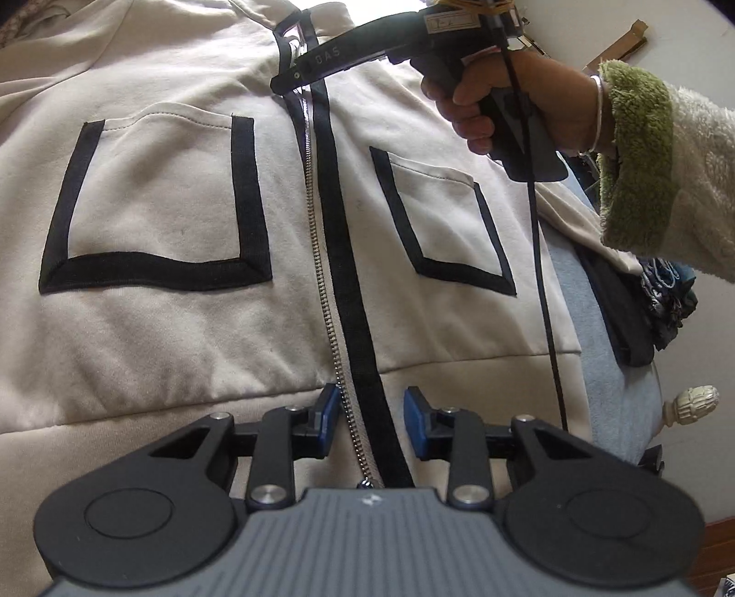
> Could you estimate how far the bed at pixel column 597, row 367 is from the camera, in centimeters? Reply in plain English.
The bed at pixel column 597, row 367 is at a depth of 31.4 cm.
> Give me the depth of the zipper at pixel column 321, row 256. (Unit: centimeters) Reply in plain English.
The camera sees the zipper at pixel column 321, row 256 at a depth of 17.6 cm.
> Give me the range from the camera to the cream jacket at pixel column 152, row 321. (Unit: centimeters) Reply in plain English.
Measured from the camera, the cream jacket at pixel column 152, row 321 is 11.4 cm away.
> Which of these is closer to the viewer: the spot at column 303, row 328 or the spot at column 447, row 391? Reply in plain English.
Comparing the spot at column 303, row 328 with the spot at column 447, row 391, the nearer to the camera is the spot at column 303, row 328.
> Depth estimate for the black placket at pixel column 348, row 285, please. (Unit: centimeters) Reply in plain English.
The black placket at pixel column 348, row 285 sits 17.5 cm from the camera.
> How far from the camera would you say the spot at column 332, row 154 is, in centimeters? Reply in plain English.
The camera sees the spot at column 332, row 154 at a depth of 21.1 cm.
